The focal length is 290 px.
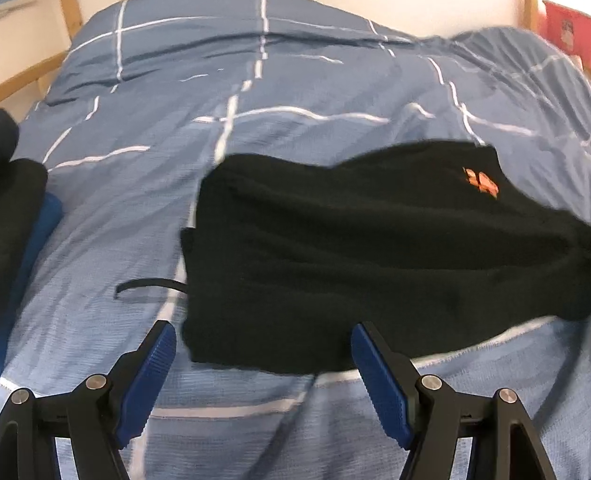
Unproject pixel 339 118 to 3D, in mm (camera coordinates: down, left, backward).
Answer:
(-139, -52, -311)

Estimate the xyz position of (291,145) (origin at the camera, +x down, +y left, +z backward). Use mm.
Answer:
(-94, 3, -279)

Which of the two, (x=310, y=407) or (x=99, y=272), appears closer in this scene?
(x=310, y=407)

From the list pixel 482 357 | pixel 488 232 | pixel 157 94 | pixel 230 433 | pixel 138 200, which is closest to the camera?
pixel 230 433

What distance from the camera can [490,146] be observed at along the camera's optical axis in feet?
0.894

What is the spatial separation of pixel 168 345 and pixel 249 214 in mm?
103

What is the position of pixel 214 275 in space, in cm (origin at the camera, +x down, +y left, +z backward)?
(2.1, 4.6, -16.1)

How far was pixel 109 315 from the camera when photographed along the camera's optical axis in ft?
0.519

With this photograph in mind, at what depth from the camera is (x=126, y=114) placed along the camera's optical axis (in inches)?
13.87

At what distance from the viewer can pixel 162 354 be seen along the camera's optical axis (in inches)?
3.63

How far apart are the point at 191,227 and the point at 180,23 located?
569 millimetres

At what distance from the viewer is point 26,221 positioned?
6.38 inches

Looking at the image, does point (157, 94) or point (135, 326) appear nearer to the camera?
point (135, 326)

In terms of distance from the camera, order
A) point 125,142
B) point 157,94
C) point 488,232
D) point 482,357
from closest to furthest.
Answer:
point 482,357 → point 488,232 → point 125,142 → point 157,94

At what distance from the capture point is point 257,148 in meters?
0.272

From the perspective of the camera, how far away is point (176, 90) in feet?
1.282

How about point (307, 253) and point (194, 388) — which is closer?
point (194, 388)

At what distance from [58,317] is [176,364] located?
10.6cm

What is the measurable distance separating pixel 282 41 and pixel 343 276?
2.080 ft

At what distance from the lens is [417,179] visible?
0.228m

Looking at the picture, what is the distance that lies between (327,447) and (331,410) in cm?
1.9

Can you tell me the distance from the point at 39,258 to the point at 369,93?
41.7 cm

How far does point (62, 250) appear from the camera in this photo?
19.0 cm
